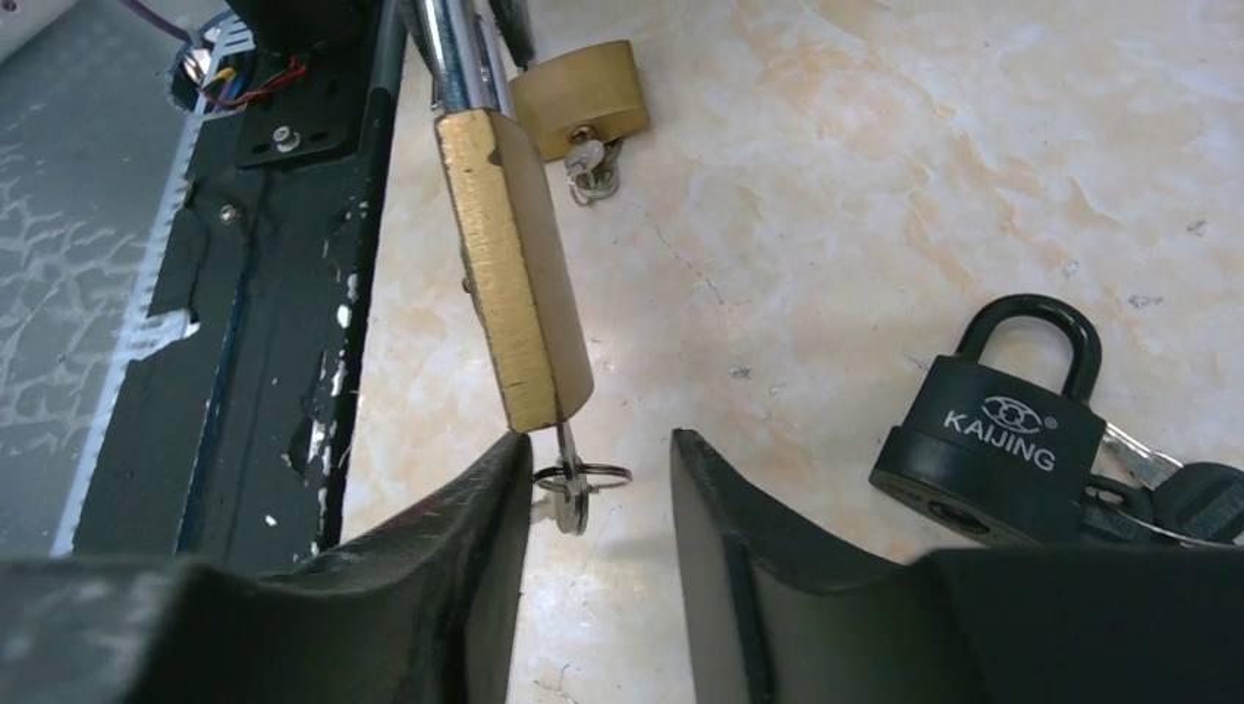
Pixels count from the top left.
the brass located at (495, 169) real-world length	5.2 cm
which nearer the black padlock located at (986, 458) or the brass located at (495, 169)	the brass
